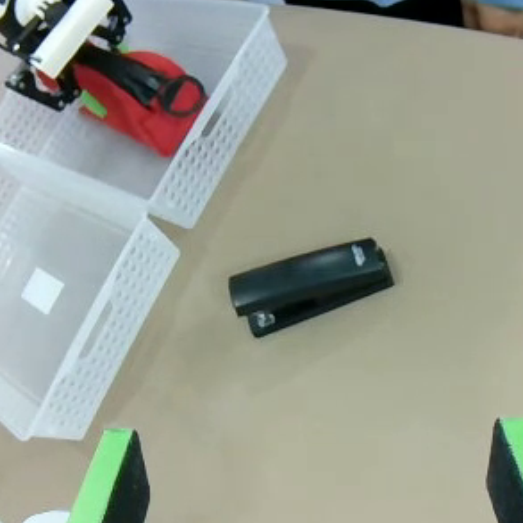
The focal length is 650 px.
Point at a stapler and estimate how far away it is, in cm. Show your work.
Position in the image: (311, 286)
Endpoints: (236, 310), (386, 259)
Span in pixels = sqrt((386 - 236)**2 + (310 - 259)**2) = 158 px
Actual span ~ 11.5 cm
Distance from the camera = focal length * actual span / span in pixels = 650 * 11.5 / 158 = 47.3 cm
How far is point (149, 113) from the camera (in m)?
0.563
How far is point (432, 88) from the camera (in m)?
0.543
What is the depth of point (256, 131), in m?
0.597
